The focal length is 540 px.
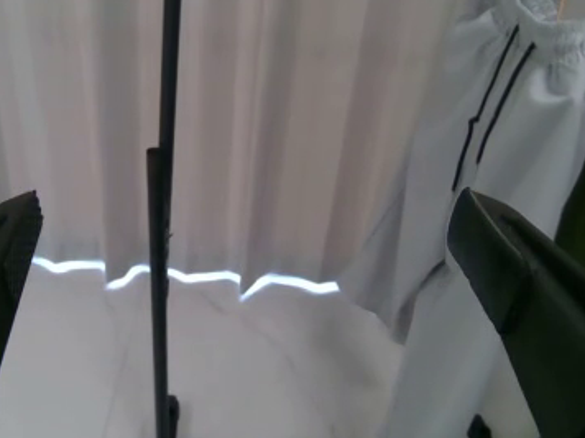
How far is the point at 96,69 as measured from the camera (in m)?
1.284

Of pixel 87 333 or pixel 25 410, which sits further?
pixel 87 333

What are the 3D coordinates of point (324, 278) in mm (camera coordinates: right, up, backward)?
(95, -188, -1724)

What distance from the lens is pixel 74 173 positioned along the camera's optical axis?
1.456m

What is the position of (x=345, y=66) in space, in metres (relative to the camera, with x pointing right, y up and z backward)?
(0.129, 0.385, -1.388)

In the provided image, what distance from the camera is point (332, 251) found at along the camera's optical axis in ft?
5.540

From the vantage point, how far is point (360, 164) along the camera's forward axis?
154.2cm

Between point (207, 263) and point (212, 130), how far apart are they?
1.463 ft

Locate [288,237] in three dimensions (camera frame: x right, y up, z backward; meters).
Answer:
(-0.017, -0.056, -1.650)

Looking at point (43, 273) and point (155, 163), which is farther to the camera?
point (43, 273)

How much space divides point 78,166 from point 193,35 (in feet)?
1.626

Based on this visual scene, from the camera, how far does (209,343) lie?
1.422 metres

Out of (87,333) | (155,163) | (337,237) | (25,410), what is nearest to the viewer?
(155,163)

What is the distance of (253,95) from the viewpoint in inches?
55.01

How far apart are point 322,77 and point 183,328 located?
769mm

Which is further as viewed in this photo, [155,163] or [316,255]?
[316,255]

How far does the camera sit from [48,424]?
1.126 m

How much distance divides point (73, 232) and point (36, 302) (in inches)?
9.32

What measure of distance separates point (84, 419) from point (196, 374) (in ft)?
0.958

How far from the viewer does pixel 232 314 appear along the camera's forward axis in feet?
5.014

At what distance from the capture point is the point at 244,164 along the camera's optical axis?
1489mm

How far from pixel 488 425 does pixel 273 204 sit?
0.778m

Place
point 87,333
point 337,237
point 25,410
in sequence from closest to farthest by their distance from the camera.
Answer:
1. point 25,410
2. point 87,333
3. point 337,237
